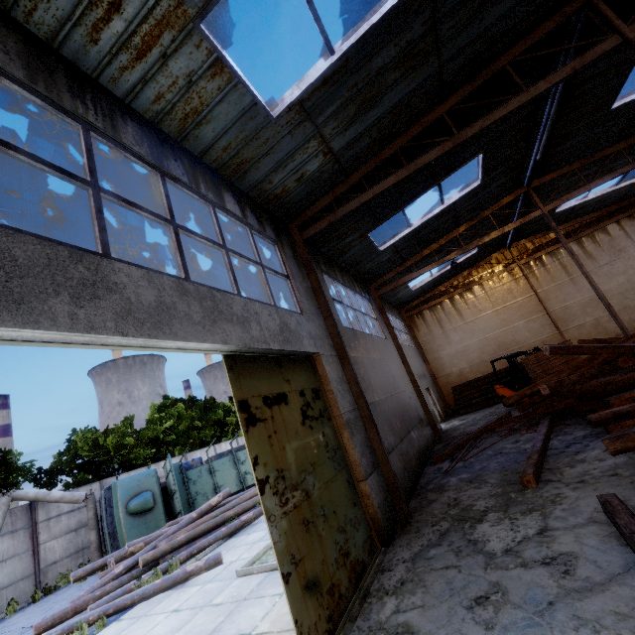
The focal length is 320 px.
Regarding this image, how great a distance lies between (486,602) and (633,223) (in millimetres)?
23684

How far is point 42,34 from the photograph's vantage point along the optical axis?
3891 millimetres

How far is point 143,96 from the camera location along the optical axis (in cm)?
491

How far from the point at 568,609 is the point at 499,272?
2098cm

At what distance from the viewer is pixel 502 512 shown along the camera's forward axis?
562 cm

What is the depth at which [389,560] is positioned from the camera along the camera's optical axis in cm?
545

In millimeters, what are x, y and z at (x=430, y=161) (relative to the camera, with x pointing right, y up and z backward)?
(2695, 3739, -7598)

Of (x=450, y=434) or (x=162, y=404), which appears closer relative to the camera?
(x=450, y=434)

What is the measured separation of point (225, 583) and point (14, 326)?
309 inches

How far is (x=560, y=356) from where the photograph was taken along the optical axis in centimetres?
1364

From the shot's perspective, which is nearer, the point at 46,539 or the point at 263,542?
the point at 263,542

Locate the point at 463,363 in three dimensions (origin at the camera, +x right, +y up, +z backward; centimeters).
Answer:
(981, -309, -2128)

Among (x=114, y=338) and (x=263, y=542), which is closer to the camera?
(x=114, y=338)

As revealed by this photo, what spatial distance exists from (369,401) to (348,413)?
67.3 inches

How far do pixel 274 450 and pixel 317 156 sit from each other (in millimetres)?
6391

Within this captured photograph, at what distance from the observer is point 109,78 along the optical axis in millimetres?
4543

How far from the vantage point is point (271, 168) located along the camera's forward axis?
23.5ft

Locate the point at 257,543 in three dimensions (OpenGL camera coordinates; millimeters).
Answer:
(-1792, -6737, -9477)

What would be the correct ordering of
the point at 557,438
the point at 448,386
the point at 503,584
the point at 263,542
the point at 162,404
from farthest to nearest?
the point at 162,404
the point at 448,386
the point at 263,542
the point at 557,438
the point at 503,584

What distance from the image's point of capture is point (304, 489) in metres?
4.82

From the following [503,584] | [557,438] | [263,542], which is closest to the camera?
[503,584]

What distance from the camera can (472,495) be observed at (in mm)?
6824

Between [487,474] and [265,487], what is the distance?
621cm
